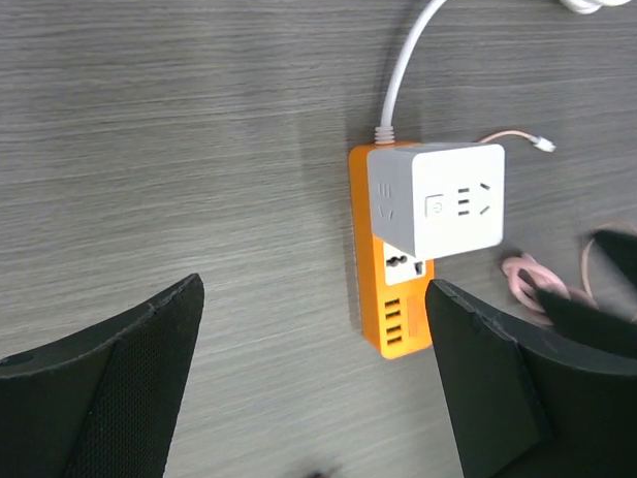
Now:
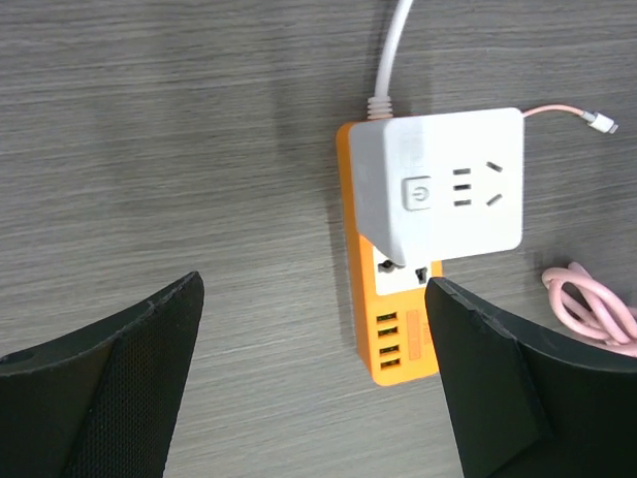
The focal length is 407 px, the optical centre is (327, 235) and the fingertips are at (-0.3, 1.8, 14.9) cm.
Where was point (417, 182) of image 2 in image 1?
[435, 199]
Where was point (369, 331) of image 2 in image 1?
[379, 315]
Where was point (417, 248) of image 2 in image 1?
[432, 248]
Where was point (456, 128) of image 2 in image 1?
[460, 159]
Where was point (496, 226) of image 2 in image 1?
[485, 229]
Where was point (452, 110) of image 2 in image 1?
[441, 139]
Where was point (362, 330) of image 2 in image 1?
[371, 315]
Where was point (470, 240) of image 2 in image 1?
[468, 239]
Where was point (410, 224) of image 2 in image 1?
[429, 230]
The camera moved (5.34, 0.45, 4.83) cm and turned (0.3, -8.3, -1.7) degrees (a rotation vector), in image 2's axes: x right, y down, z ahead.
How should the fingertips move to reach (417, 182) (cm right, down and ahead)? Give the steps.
Same point in image 1: (435, 199)
Lens distortion: small
Without the rotation = (435, 199) rotated by (-0.3, 8.3, 1.7) degrees = (502, 204)
Shift in x = 502 − 417 = 85 px
Pixels from centre = 502 − 327 = 175 px
Depth = (focal length × move right − pixels from centre × move ahead) / shift = (407 × 5.34 − 175 × 4.83) / 85 = (2173.38 − 845.25) / 85 = 1328.13 / 85 = 15.6 cm
Right of the camera = (x − centre x) × depth / focal length = (417 − 327) × 15.6 / 407 = 3.4 cm
Down from the camera = (y − centre y) × depth / focal length = (182 − 235) × 15.6 / 407 = -2.0 cm
From the fingertips = (right, down, depth) − fingertips = (3.4, -2.0, 15.6) − (-0.3, 1.8, 14.9) = (3.7, -3.8, 0.7) cm
Between the fingers? no
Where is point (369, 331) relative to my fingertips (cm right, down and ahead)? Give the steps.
Same point in image 1: (379, 315)
Lens distortion: small
Without the rotation = (379, 315) rotated by (-0.3, 8.3, 1.7) degrees = (438, 322)
Shift in x = 438 − 369 = 69 px
Pixels from centre = 438 − 327 = 111 px
Depth = (focal length × move right − pixels from centre × move ahead) / shift = (407 × 5.34 − 111 × 4.83) / 69 = (2173.38 − 536.13) / 69 = 1637.25 / 69 = 23.7 cm
Right of the camera = (x − centre x) × depth / focal length = (369 − 327) × 23.7 / 407 = 2.4 cm
Down from the camera = (y − centre y) × depth / focal length = (331 − 235) × 23.7 / 407 = 5.6 cm
From the fingertips = (right, down, depth) − fingertips = (2.4, 5.6, 23.7) − (-0.3, 1.8, 14.9) = (2.7, 3.8, 8.8) cm
Between the fingers? no
